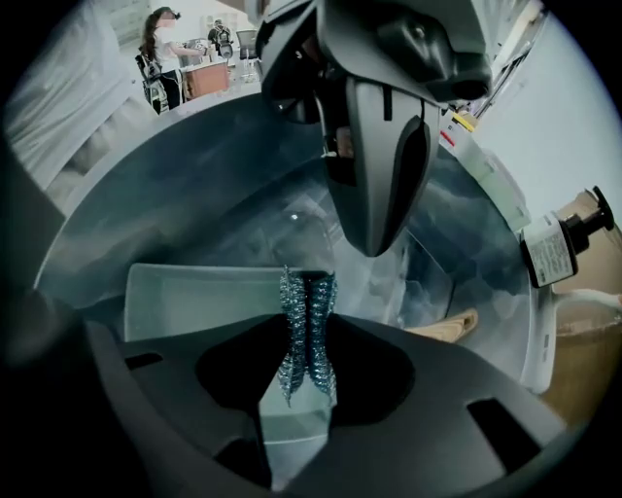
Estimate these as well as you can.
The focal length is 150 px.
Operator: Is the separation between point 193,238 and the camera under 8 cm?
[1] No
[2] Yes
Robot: [1] No
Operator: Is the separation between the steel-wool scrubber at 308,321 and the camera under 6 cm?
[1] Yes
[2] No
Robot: [2] No
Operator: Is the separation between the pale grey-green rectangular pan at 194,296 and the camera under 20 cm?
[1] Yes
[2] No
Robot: [1] Yes
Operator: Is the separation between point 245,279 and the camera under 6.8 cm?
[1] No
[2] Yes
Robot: [1] No
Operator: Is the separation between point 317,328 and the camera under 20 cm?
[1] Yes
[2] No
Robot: [1] Yes
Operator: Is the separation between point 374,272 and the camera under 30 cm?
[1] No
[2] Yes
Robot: [2] Yes
